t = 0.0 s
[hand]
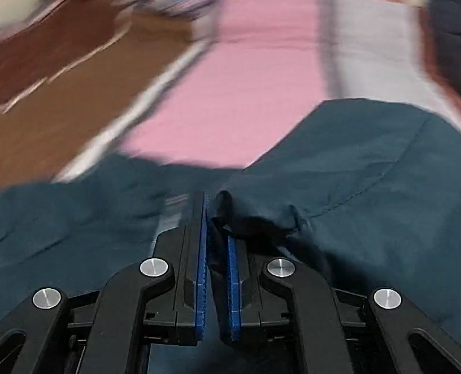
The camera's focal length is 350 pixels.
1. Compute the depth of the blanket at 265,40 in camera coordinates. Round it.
about 1.02 metres
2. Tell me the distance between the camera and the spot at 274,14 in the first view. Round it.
about 1.02 metres
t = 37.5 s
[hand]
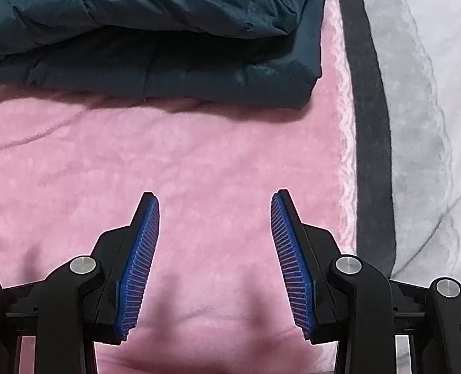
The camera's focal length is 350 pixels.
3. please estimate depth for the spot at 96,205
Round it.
about 0.23 metres
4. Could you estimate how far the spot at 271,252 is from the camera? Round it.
about 0.22 metres
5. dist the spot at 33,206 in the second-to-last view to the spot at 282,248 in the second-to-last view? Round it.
about 0.37 metres
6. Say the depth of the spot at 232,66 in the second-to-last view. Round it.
about 0.84 metres
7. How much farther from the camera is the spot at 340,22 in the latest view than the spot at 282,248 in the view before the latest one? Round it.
0.19 metres
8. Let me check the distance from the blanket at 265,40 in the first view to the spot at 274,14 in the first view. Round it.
about 0.11 metres
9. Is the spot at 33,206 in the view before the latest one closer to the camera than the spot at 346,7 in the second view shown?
no
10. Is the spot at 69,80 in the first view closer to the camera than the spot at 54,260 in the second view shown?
no
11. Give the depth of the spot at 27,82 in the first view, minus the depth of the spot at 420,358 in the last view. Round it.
0.65 metres
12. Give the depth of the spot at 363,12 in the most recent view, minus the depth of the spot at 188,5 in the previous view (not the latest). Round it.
-0.74 metres
